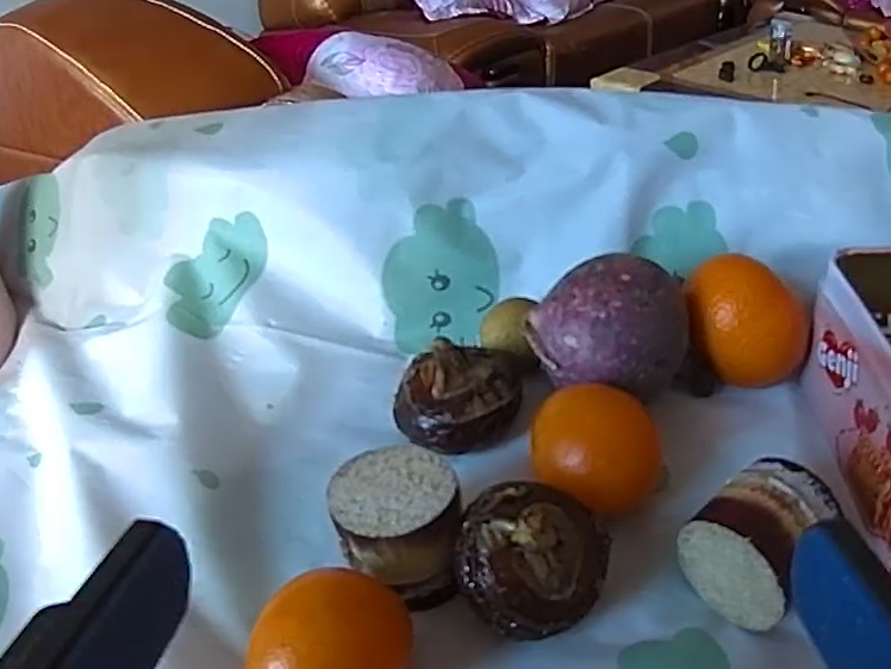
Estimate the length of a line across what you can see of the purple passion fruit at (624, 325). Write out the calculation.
Physical size ≈ 5.0 cm
Edges: (531, 311), (690, 335)
Size in the image = √((690 - 531)² + (335 - 311)²) = 161 px
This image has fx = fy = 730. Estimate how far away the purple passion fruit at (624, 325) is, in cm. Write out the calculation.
Depth = focal length × physical size / size in the image = 730 × 5.0 / 161 = 22.7 cm
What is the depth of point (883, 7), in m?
2.802
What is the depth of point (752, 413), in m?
0.226
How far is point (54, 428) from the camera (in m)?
0.219
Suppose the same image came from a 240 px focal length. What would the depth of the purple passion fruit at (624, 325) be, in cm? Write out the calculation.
Depth = focal length × physical size / size in the image = 240 × 5.0 / 161 = 7.5 cm
